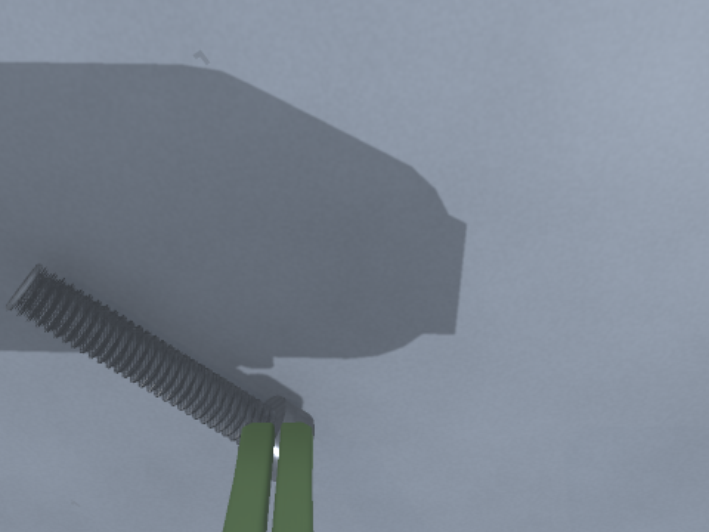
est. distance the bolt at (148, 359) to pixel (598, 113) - 7 centimetres
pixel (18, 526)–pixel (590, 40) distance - 14 centimetres
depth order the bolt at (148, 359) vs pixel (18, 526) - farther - pixel (18, 526)
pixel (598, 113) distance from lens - 8 centimetres
